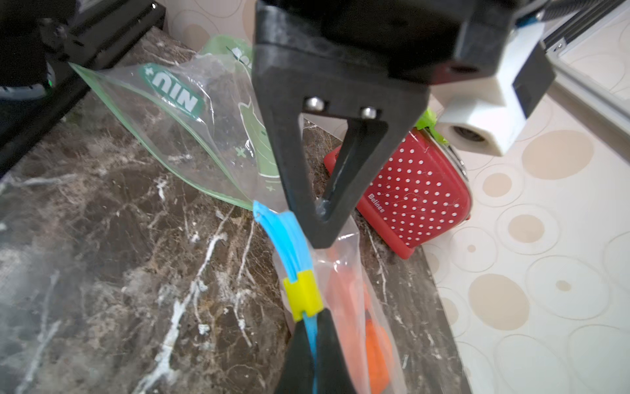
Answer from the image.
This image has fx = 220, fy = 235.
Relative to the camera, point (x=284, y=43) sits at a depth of 2.6 inches.
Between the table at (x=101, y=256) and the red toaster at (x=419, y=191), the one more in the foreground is the table.
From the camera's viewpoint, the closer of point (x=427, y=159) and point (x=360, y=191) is point (x=360, y=191).
